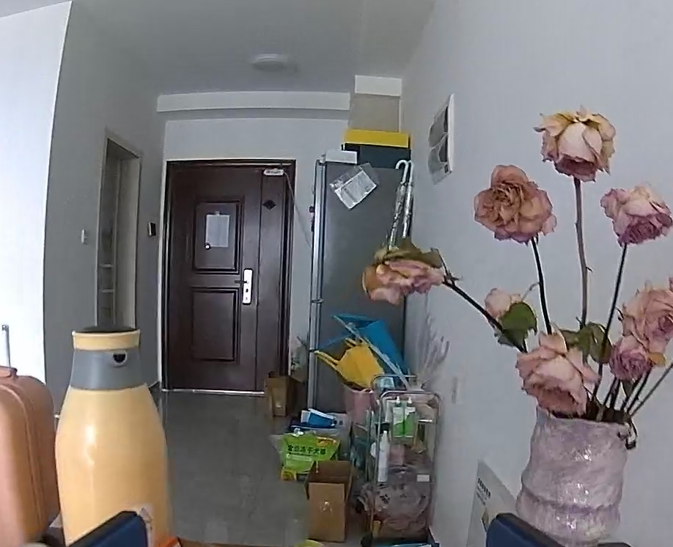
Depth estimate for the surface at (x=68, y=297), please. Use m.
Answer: 2.95 meters
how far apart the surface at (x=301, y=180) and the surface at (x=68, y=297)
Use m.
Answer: 2.46 meters
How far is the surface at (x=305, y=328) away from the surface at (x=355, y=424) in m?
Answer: 2.21 meters
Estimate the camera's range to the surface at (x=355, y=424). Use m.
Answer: 2.70 meters
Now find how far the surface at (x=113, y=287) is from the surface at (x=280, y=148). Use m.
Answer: 1.92 meters
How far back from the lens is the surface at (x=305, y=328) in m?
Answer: 4.85 meters
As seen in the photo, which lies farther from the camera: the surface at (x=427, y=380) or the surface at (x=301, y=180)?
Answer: the surface at (x=301, y=180)
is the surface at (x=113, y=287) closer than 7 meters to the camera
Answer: yes
